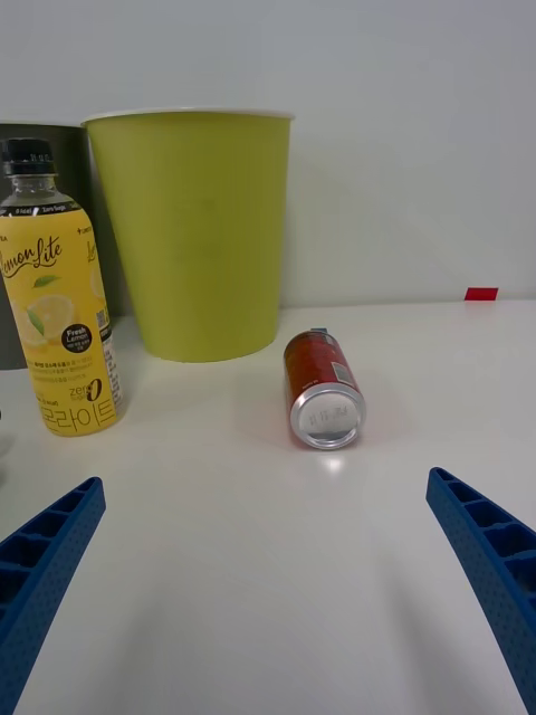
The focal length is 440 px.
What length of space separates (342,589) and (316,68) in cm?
52.1

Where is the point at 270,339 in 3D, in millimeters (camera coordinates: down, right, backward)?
(-22, 5, -496)

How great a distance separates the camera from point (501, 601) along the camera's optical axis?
0.310ft

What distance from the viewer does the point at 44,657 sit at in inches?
7.24

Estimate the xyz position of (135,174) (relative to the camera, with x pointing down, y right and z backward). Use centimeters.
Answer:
(-15.8, -11.2, -37.4)

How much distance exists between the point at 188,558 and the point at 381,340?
0.340 metres

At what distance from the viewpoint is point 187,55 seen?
1.567ft

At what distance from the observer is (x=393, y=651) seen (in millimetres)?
181

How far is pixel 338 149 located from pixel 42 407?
43.7 centimetres

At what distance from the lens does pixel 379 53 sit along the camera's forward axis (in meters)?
0.488

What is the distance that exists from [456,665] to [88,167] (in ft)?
1.608

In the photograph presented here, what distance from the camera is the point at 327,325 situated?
543 millimetres

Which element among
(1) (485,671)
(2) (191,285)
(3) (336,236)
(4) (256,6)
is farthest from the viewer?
(3) (336,236)

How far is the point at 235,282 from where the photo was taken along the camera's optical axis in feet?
1.400

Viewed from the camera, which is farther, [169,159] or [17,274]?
[169,159]

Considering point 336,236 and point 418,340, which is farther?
point 336,236

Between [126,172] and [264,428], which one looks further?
[126,172]

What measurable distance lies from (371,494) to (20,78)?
1.826 ft

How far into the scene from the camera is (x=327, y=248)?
58.2 cm

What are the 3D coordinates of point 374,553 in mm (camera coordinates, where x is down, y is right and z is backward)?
(102, 56, -227)

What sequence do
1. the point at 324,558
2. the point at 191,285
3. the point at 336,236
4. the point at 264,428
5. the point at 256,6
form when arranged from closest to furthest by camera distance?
1. the point at 324,558
2. the point at 264,428
3. the point at 191,285
4. the point at 256,6
5. the point at 336,236

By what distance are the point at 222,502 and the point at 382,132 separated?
0.472m

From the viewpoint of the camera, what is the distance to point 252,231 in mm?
415
